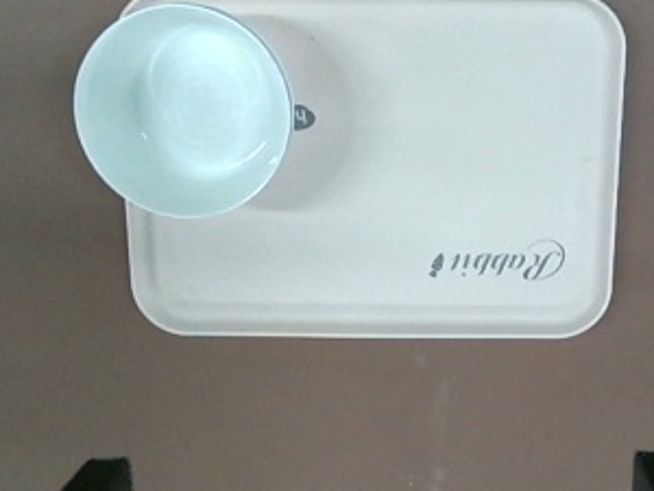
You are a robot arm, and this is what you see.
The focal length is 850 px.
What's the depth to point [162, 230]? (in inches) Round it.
22 inches
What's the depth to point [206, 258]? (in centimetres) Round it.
56 centimetres
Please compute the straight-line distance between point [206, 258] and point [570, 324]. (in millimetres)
241 millimetres
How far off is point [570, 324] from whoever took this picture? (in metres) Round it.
0.55 metres
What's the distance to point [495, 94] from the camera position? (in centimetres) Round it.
51 centimetres
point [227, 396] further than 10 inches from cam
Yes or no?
yes
